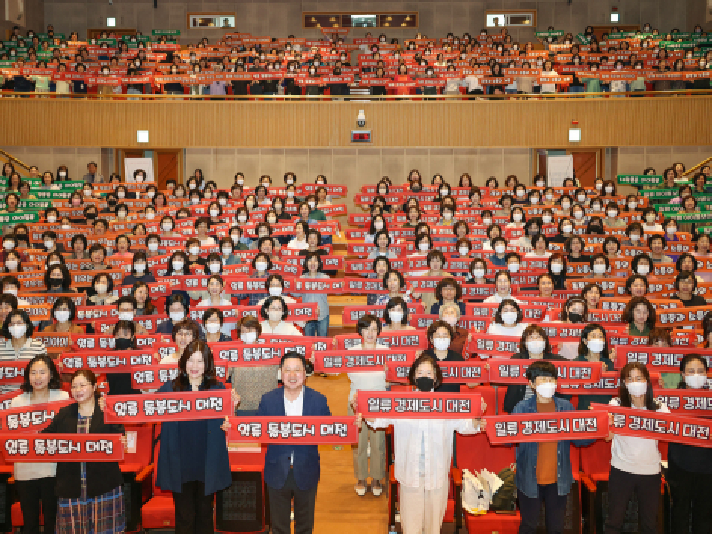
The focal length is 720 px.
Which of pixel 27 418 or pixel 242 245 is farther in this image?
pixel 242 245

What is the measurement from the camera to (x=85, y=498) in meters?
4.96

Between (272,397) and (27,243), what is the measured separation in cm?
716

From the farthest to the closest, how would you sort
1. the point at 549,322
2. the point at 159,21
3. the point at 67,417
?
the point at 159,21 → the point at 549,322 → the point at 67,417

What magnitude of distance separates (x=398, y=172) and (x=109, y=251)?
971 cm

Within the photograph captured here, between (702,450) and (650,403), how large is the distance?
49 centimetres

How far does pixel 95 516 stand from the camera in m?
4.95

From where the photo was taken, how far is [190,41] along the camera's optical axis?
25.9 meters

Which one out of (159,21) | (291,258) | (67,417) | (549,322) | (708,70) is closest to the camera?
(67,417)

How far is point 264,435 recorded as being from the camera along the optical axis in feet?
16.6

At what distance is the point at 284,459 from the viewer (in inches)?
202

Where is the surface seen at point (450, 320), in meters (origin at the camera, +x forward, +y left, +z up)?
(7.09, -0.93, -0.53)

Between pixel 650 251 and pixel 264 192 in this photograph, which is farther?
pixel 264 192

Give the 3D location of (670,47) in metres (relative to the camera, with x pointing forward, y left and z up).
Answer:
(21.71, -9.39, 6.56)

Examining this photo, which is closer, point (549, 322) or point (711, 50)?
point (549, 322)

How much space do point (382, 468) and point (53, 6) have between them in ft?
81.9

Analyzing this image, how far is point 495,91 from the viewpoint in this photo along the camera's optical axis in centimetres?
1907

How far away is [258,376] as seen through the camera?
20.7 ft

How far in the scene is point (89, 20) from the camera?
84.4 ft

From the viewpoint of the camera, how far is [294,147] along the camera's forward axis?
19210 mm

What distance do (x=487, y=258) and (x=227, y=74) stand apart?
10668mm

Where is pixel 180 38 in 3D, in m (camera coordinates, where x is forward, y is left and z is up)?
(25.78, 6.37, 8.27)

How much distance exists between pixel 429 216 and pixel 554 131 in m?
7.43
